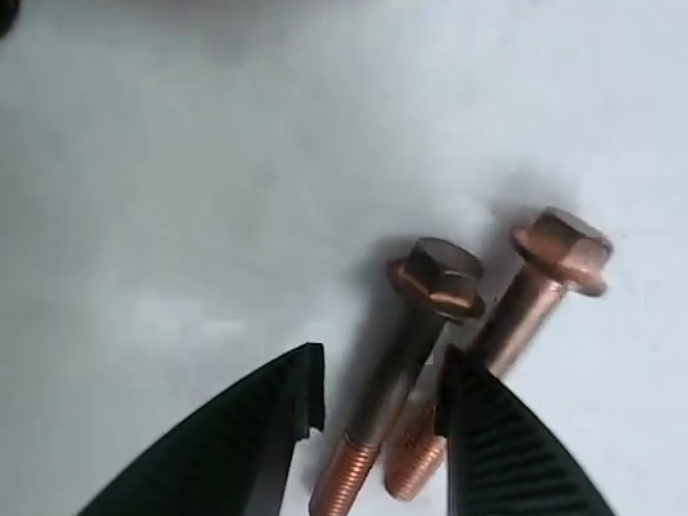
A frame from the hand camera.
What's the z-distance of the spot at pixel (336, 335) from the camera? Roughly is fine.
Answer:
roughly 14 centimetres
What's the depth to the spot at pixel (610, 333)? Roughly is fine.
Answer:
roughly 14 centimetres
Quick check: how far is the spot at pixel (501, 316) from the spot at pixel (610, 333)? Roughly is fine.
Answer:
roughly 3 centimetres
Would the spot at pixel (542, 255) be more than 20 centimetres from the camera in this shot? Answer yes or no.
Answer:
no
